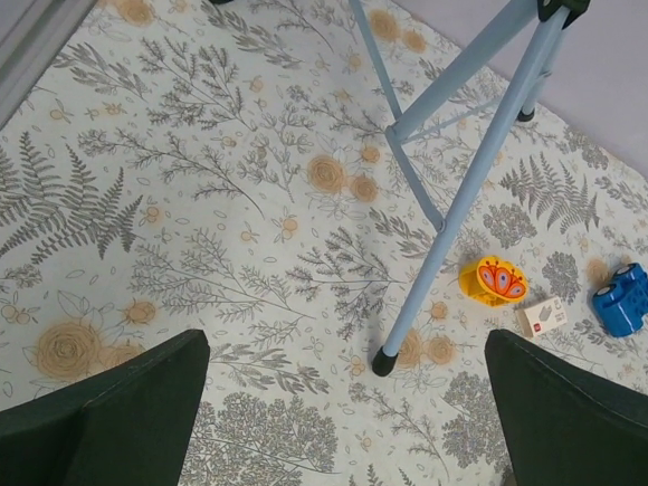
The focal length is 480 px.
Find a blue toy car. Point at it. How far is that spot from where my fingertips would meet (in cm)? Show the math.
Where the fingertips would meet: at (349, 334), depth: about 14.9 cm
Blue toy car: at (625, 301), depth: about 54.4 cm
Ahead = object depth - fingertip depth = 54.4 - 14.9 = 39.5 cm
Right of the fingertips: about 30.8 cm
Down from the fingertips: about 1.3 cm
Distance = sqrt(ahead^2 + right^2 + down^2) = sqrt(39.5^2 + 30.8^2 + 1.3^2) = 50.1 cm
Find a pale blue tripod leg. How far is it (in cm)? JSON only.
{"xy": [550, 28], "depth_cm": 27.5}
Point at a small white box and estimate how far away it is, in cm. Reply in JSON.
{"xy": [543, 317], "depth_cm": 51.5}
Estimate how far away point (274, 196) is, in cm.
44.2
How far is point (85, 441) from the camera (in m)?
0.08
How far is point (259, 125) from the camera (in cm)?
45.2
